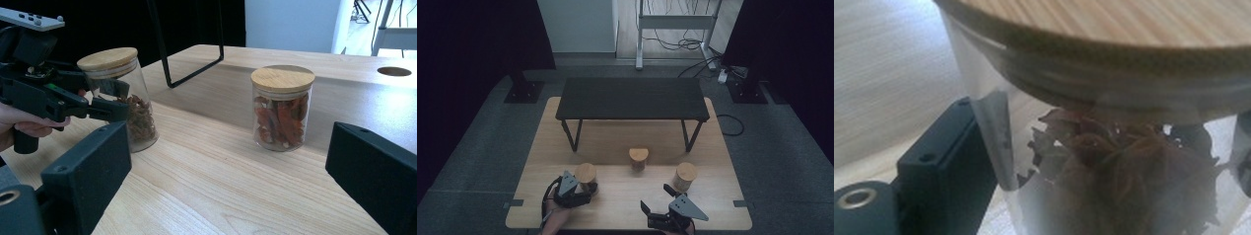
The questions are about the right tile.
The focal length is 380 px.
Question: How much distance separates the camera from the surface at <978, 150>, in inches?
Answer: Approx. 3.4 in.

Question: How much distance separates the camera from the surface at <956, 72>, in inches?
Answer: Approx. 8.2 in.

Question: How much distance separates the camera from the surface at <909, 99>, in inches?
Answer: Approx. 7.9 in.

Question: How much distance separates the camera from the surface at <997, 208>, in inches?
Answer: Approx. 6.1 in.

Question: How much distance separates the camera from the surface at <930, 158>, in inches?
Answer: Approx. 2.9 in.

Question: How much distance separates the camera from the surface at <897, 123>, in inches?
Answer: Approx. 7.5 in.

